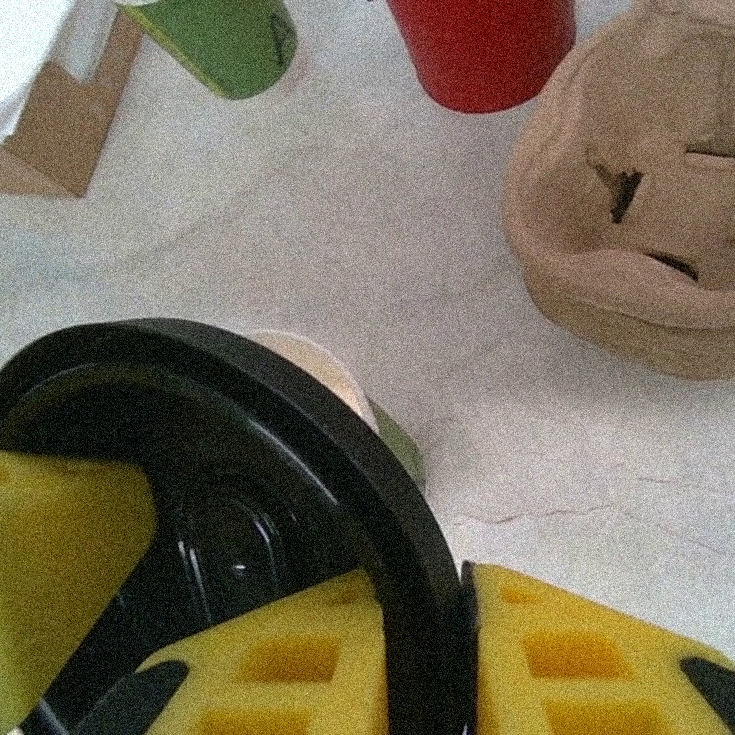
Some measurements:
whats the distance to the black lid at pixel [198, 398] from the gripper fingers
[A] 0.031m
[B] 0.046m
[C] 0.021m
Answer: [B]
